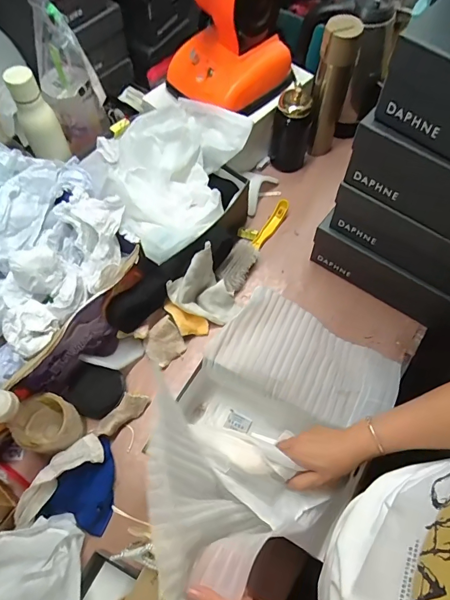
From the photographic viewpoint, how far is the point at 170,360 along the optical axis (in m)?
0.682

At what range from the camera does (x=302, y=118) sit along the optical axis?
0.844 metres

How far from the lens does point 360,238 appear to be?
2.255 ft

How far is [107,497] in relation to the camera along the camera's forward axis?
1.828ft

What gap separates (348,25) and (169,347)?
0.646 m

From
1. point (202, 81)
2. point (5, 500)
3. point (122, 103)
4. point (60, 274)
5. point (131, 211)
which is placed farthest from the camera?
point (122, 103)

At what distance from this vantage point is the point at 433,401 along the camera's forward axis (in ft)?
1.396

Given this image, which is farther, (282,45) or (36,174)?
(282,45)

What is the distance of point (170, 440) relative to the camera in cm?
37.9

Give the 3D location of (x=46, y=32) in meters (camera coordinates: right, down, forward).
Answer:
(-0.295, -0.421, 0.740)

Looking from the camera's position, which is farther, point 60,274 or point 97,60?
point 97,60

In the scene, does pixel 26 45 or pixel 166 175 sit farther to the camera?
pixel 26 45

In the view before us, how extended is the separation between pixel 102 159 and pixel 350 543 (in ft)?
2.615

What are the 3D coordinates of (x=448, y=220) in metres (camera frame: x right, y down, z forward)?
(0.309, -0.097, 0.552)

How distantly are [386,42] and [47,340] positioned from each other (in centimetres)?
83.6

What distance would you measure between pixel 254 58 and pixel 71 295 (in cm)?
56.8

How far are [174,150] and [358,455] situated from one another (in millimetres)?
589

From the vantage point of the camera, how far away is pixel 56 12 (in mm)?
708

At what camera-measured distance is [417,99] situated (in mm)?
504

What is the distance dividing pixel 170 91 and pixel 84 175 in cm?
28.4

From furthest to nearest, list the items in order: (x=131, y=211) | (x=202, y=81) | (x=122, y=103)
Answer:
(x=122, y=103)
(x=202, y=81)
(x=131, y=211)

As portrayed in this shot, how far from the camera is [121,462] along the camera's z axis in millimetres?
588

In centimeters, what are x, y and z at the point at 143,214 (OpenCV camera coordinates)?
(-14.6, -13.7, 73.2)
